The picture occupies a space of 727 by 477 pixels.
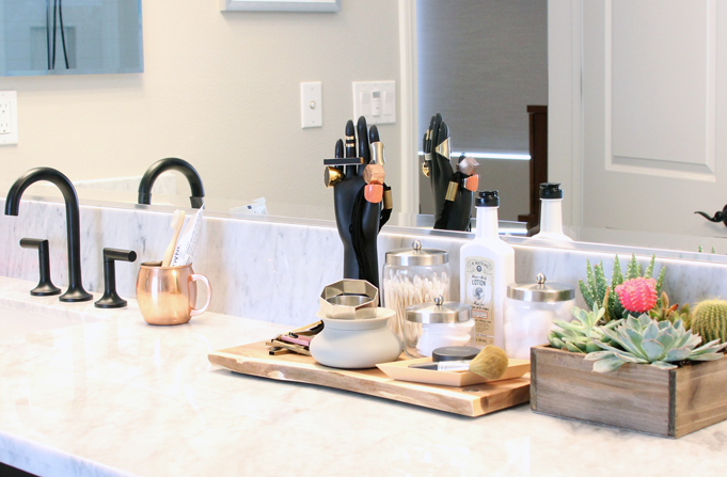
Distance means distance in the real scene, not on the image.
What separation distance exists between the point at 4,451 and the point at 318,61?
0.89m

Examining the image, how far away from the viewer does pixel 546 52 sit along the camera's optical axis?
1183 millimetres

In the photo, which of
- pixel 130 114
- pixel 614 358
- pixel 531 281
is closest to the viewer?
pixel 614 358

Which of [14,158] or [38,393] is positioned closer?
[38,393]

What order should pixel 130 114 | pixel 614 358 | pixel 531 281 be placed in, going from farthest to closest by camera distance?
pixel 130 114
pixel 531 281
pixel 614 358

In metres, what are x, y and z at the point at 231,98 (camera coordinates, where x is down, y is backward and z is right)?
(-0.27, -1.89, -0.26)

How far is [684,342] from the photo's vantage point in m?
1.09

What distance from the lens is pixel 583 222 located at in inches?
52.5

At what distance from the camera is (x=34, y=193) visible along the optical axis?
7.65 ft

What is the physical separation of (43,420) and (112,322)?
584mm

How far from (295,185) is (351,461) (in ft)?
2.65

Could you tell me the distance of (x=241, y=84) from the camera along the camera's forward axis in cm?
187

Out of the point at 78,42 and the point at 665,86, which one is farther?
the point at 78,42

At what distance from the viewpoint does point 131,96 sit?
209 cm

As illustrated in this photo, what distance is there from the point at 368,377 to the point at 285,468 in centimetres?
30

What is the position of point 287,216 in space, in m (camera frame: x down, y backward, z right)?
(-0.04, -1.76, -0.14)

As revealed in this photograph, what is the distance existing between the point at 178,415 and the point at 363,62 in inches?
27.5

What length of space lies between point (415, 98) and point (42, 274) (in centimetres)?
102

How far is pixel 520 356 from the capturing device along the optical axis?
134cm

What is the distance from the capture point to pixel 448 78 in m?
1.31

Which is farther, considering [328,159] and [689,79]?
[328,159]

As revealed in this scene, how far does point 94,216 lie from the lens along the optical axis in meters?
2.09

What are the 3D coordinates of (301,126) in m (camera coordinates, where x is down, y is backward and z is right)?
(-0.20, -1.76, -0.11)
